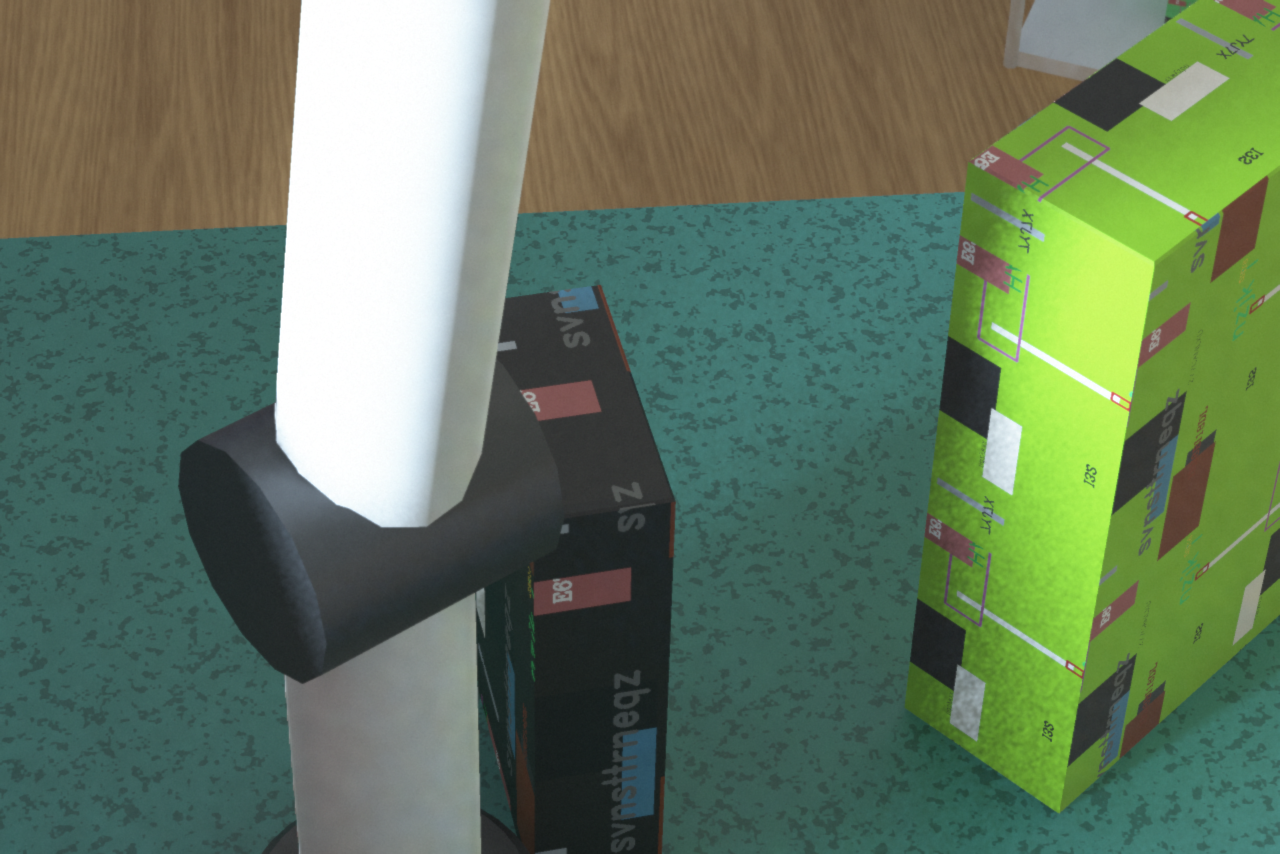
In terms of distance to the camera, which is greater: the box seen at (583, 598) or the surface at (848, 150)?
The surface at (848, 150) is farther.
In terms of distance to the camera, which is greater: the surface at (181, 167) or the surface at (1054, 388)?
The surface at (181, 167) is farther.
In terms of distance to the camera, which is greater: the surface at (1067, 560) or the surface at (282, 59)?
The surface at (282, 59) is farther.
In terms of distance to the camera, which is greater: the surface at (973, 533) or the surface at (930, 431)?
The surface at (930, 431) is farther.
